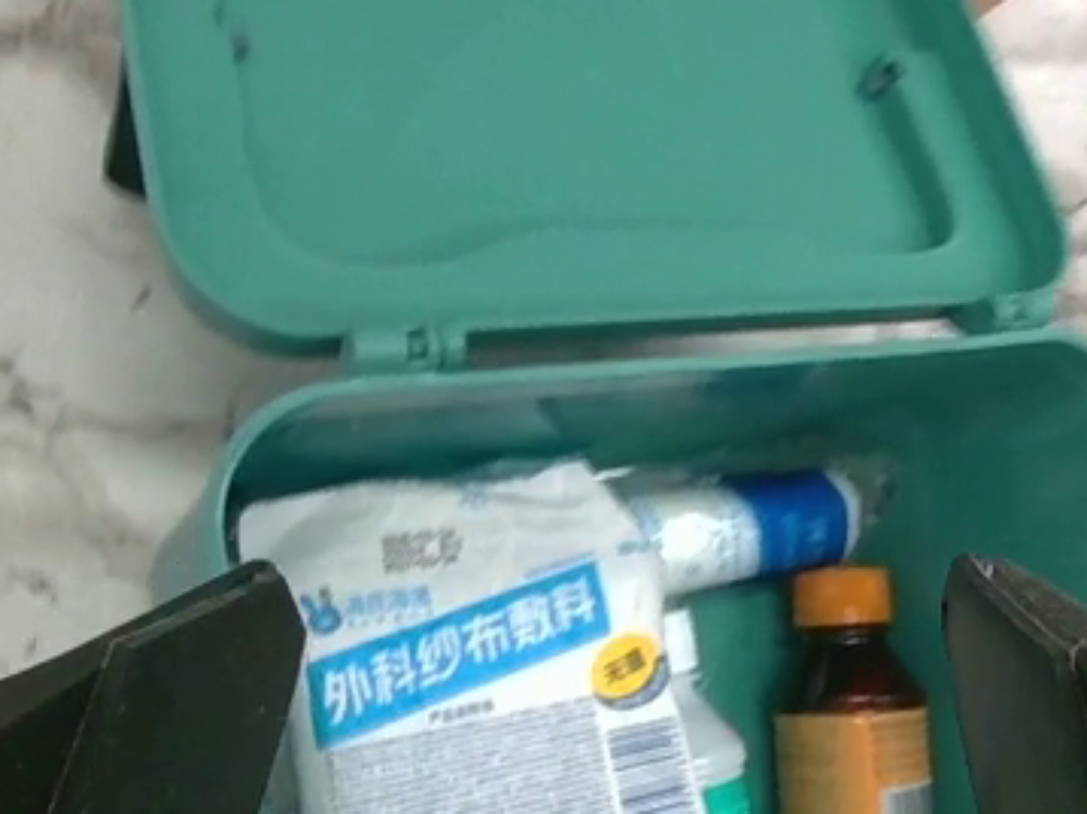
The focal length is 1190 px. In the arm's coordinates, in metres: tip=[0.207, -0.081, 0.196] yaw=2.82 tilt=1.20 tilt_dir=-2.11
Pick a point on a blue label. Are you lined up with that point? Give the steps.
Blue label: pixel (399, 675)
Where the gripper would land if lowered straight down: (385, 652)
Gap right in the picture ≈ 0.003 m
Gap up in the picture ≈ -0.004 m
Picture right, in the arm's axes = (cos(yaw), sin(yaw)) = (cos(2.82), sin(2.82)) = (-0.949, 0.316)
Picture up, in the arm's axes = (-sin(yaw), cos(yaw)) = (-0.316, -0.949)
Move = gap right × picture right + gap up × picture up = 0.003 × (-0.949, 0.316) + (-0.004) × (-0.316, -0.949) = (-0.002, 0.005) m
New position = tip + move = (0.207, -0.081) + (-0.002, 0.005) = (0.205, -0.076) m
Distance to move = √((-0.002)² + 0.005²) = 0.005 m
Lined up (within 0.02 m)? 0.005 < 0.02, so yes
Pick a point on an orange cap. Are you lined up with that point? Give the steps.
Orange cap: pixel (836, 593)
Where the gripper would land if lowered straight down: (385, 652)
Gap right in the picture ≈ 0.142 m
Gap up in the picture ≈ 0.025 m
Picture right, in the arm's axes = (cos(yaw), sin(yaw)) = (cos(2.82), sin(2.82)) = (-0.949, 0.316)
Picture up, in the arm's axes = (-sin(yaw), cos(yaw)) = (-0.316, -0.949)
Move = gap right × picture right + gap up × picture up = 0.142 × (-0.949, 0.316) + 0.025 × (-0.316, -0.949) = (-0.143, 0.021) m
New position = tip + move = (0.207, -0.081) + (-0.143, 0.021) = (0.064, -0.060) m
Distance to move = √((-0.143)² + 0.021²) = 0.145 m
Lined up (within 0.02 m)? 0.145 ≥ 0.02, so no
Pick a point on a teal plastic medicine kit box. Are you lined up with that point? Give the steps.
Teal plastic medicine kit box: pixel (532, 56)
Where the gripper would land if lowered straight down: (385, 652)
Gap right in the picture ≈ 0.023 m
Gap up in the picture ≈ 0.135 m
Picture right, in the arm's axes = (cos(yaw), sin(yaw)) = (cos(2.82), sin(2.82)) = (-0.949, 0.316)
Picture up, in the arm's axes = (-sin(yaw), cos(yaw)) = (-0.316, -0.949)
Move = gap right × picture right + gap up × picture up = 0.023 × (-0.949, 0.316) + 0.135 × (-0.316, -0.949) = (-0.064, -0.121) m
New position = tip + move = (0.207, -0.081) + (-0.064, -0.121) = (0.143, -0.202) m
Distance to move = √((-0.064)² + (-0.121)²) = 0.137 m
Lined up (within 0.02 m)? 0.137 ≥ 0.02, so no
